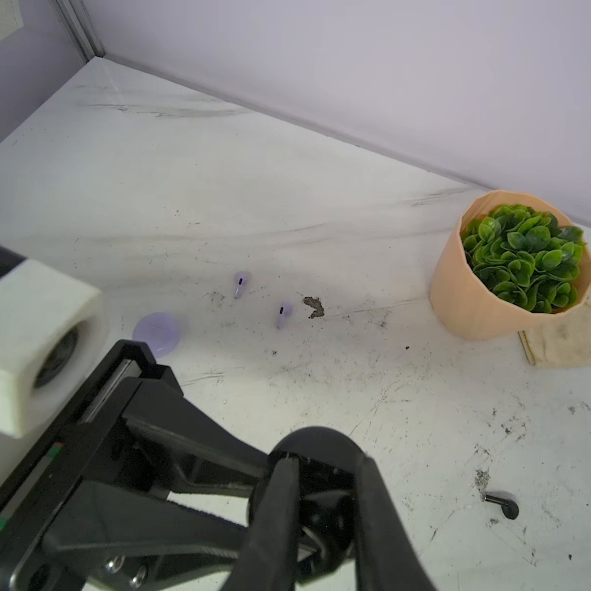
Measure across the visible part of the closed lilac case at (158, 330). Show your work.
Real size ≈ 4.8 cm
Edge pixels: (142, 318), (176, 345)
Apparent size = √((176 − 142)² + (345 − 318)²) = 43 px
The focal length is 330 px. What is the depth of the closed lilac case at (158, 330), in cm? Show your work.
Depth = focal length × real size / apparent size = 330 × 4.8 / 43 = 36.8 cm
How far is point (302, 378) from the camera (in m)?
0.382
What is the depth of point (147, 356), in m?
0.172
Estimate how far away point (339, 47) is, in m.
0.460
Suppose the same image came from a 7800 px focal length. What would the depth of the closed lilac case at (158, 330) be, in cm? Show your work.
Depth = focal length × real size / apparent size = 7800 × 4.8 / 43 = 870.7 cm
